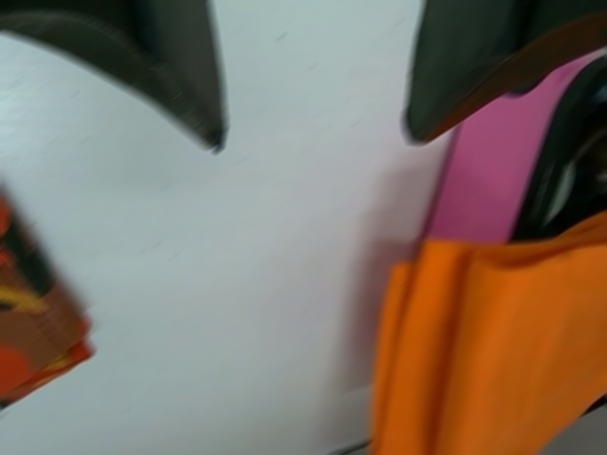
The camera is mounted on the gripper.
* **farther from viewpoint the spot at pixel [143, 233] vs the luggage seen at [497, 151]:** The luggage seen at [497, 151].
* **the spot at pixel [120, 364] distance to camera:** 41.9 centimeters.
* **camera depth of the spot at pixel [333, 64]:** 39.4 centimeters.
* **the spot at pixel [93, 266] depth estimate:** 36.9 centimeters.
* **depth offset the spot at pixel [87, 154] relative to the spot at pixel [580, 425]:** -47.8 centimeters.
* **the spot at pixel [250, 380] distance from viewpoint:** 50.6 centimeters.
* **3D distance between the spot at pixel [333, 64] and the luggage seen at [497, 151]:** 15.5 centimeters.
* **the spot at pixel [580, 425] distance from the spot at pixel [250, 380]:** 57.1 centimeters.
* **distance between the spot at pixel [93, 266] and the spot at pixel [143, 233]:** 4.0 centimeters.
